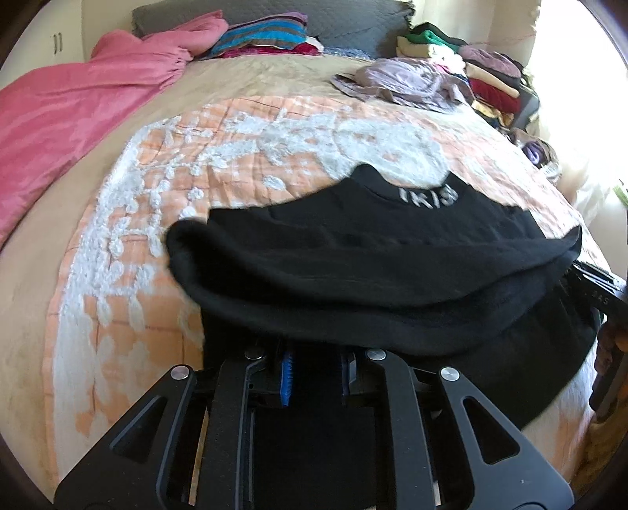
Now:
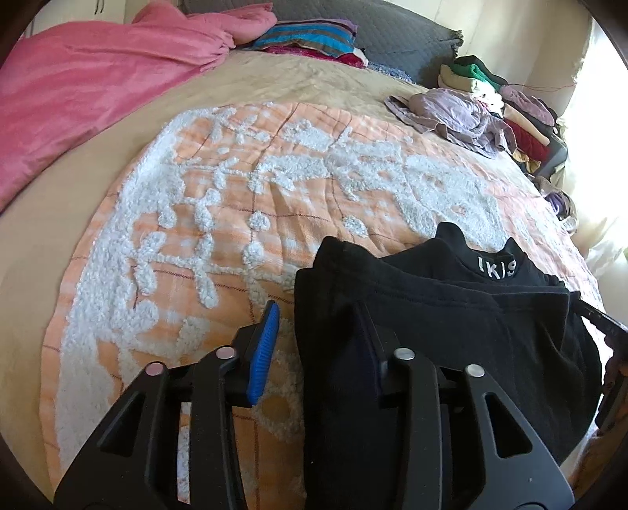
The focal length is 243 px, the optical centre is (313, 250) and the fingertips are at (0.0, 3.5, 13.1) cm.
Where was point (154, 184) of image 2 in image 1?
[122, 187]
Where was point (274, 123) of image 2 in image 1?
[215, 120]
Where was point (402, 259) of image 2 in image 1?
[309, 198]
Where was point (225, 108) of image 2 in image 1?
[173, 118]
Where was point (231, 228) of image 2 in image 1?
[173, 202]
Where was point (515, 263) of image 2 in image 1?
[456, 194]
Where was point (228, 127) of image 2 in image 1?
[176, 132]
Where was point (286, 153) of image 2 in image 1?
[224, 142]
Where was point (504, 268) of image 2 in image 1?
[436, 197]
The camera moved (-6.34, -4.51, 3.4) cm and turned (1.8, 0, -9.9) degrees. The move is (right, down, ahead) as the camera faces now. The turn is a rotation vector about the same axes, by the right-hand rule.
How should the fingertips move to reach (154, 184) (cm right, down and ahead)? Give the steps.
Same point in image 1: (122, 187)
Lens distortion: too large to triangulate
Depth ≈ 18.4 cm
Right of the camera ≈ -14.8 cm
Down from the camera ≈ -6.1 cm
Offset = (right, down, depth) − fingertips = (-14.8, -6.1, 18.4) − (0.0, 3.5, 13.1) = (-14.8, -9.6, 5.3) cm
Is that point where the fingertips would close? no
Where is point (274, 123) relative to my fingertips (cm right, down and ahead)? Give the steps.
Same point in image 1: (215, 120)
Lens distortion: too large to triangulate
Depth ≈ 27.6 cm
Right of the camera ≈ -4.9 cm
Down from the camera ≈ -16.1 cm
Offset = (right, down, depth) − fingertips = (-4.9, -16.1, 27.6) − (0.0, 3.5, 13.1) = (-4.9, -19.6, 14.5) cm
Is that point where the fingertips would close? no
